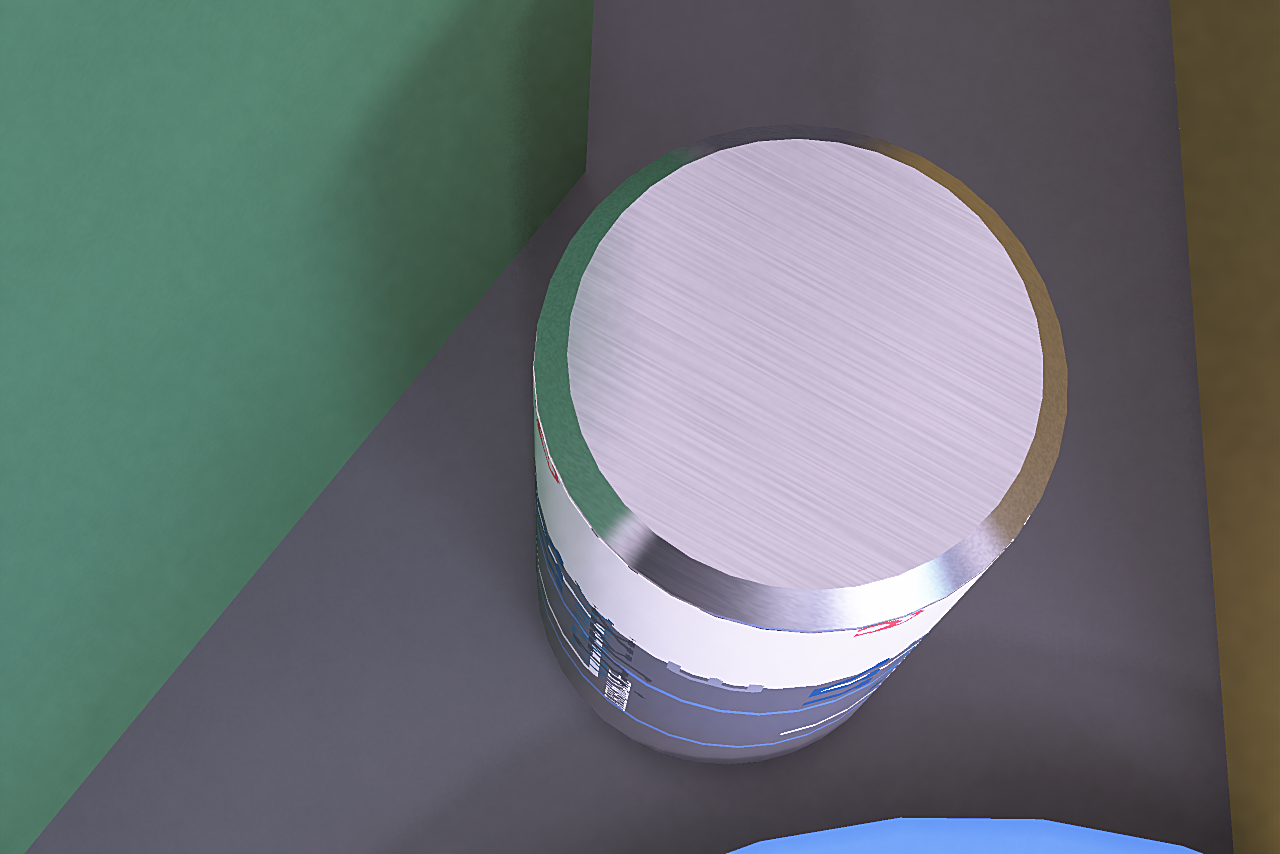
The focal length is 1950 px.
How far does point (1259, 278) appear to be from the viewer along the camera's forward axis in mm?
338

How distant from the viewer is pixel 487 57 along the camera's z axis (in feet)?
0.94

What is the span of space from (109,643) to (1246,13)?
22.3cm

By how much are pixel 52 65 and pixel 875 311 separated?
102 millimetres

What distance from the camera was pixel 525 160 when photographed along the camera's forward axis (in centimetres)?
33.7

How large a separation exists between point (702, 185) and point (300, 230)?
0.06 meters

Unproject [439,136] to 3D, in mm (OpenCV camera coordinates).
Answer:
(-30, -43, 291)

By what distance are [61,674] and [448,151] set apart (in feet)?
0.32

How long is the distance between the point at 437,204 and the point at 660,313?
8.3 centimetres

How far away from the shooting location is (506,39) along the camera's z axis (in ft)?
0.95

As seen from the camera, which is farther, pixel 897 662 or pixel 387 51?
pixel 897 662

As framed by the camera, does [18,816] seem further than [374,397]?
No

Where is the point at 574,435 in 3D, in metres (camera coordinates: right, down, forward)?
(-0.008, 0.001, 0.233)

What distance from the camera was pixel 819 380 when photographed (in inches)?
9.27

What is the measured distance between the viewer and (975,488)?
232 mm

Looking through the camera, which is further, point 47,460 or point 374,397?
point 374,397

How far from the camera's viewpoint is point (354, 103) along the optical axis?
10.01 inches

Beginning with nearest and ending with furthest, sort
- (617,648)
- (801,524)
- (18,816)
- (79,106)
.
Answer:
(79,106) < (801,524) < (617,648) < (18,816)

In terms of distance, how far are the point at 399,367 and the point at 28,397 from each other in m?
0.13

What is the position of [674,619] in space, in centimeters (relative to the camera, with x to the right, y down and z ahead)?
(0.4, 2.4, 24.2)

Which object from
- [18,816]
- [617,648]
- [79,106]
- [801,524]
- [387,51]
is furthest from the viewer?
[18,816]

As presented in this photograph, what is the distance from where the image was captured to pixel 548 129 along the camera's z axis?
0.34 metres

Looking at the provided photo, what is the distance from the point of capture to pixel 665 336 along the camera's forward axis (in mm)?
236
